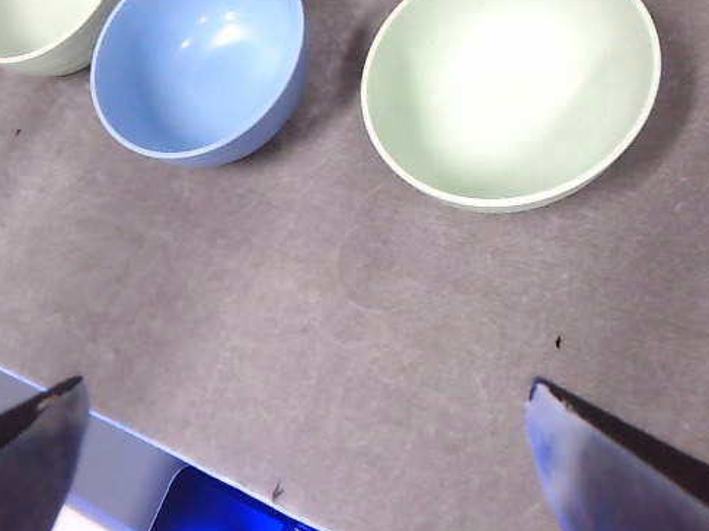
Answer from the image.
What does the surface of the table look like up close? It is a mottled greyish-brown with a few small dark marks.
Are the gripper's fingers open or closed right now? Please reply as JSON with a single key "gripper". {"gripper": "open"}
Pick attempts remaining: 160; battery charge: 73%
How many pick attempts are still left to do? 160 pick attempts
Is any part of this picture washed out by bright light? Yes, inside the large green bowl
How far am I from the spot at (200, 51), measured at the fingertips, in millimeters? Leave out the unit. 353
